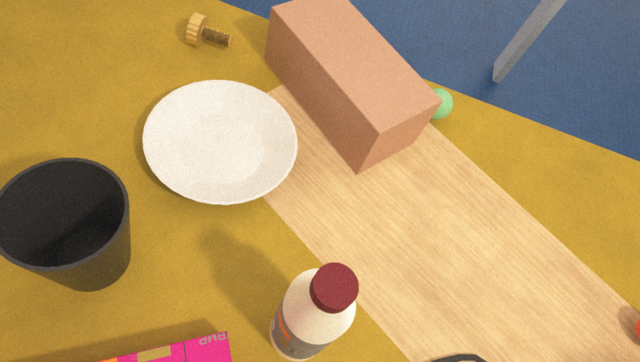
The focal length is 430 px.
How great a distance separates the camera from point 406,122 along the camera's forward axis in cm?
45.5

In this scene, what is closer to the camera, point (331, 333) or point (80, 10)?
point (331, 333)

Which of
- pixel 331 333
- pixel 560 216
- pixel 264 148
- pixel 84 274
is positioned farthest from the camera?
pixel 560 216

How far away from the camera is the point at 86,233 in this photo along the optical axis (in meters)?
0.401

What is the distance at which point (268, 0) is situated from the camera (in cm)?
191.2

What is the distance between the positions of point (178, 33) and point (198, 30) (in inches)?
1.89

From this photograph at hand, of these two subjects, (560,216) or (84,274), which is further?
(560,216)

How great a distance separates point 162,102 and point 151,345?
0.245 meters

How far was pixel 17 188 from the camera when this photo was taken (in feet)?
1.054

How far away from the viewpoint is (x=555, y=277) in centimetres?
48.9

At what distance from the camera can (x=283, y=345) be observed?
1.167 feet

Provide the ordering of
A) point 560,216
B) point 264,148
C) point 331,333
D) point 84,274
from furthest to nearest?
point 560,216 → point 264,148 → point 84,274 → point 331,333

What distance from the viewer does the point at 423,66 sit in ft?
6.263

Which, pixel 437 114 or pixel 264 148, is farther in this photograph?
pixel 437 114

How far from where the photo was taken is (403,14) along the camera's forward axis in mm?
2062

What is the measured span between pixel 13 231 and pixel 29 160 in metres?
0.134

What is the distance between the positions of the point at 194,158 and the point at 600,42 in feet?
8.340

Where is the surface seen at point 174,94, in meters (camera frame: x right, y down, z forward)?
(-0.159, -0.094, 0.475)

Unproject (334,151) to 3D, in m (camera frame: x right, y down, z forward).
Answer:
(0.017, -0.034, 0.511)

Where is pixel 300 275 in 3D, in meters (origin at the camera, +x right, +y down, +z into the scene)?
(-0.015, 0.069, 0.318)

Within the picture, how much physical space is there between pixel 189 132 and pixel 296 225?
0.158 meters

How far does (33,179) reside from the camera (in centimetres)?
32.9

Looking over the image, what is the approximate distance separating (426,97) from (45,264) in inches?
15.47
